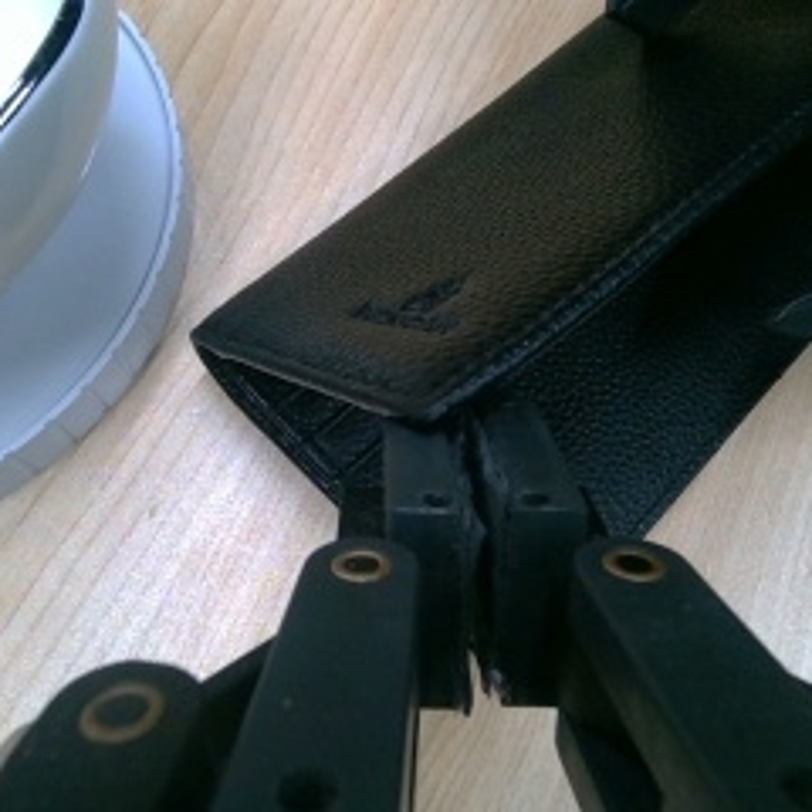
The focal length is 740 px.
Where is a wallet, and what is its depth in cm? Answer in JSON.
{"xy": [695, 170], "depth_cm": 11.3}
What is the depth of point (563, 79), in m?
0.17
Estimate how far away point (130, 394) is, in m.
0.17
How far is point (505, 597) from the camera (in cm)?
7.8
